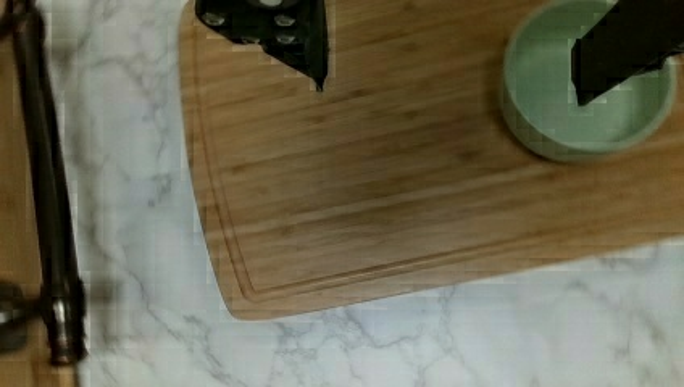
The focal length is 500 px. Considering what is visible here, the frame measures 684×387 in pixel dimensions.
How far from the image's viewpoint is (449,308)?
0.393 m

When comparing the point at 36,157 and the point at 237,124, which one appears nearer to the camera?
the point at 36,157

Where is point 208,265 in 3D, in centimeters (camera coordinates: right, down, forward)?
(-11.7, 6.4, 41.6)

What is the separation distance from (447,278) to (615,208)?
142 mm

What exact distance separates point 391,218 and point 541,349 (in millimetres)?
151

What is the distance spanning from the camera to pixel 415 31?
0.432 m

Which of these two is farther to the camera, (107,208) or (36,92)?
(107,208)

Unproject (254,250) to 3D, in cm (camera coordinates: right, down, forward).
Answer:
(-7.7, 5.0, 39.9)

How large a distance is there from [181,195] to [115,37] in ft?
0.551

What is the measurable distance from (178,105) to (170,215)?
0.099 metres

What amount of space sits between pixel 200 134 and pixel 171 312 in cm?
15.0

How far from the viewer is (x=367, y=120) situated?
1.368ft

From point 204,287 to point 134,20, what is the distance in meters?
0.259

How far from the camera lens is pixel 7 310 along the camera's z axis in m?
0.326

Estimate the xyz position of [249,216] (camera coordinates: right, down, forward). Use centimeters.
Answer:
(-8.2, 2.3, 40.5)

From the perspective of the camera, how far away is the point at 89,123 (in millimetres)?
451

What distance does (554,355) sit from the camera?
1.248ft

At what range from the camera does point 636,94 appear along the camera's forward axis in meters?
0.397

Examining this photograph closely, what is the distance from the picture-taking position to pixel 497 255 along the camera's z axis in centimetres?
39.0

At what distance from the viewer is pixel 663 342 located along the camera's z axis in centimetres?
37.6

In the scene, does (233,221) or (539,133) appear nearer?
(539,133)
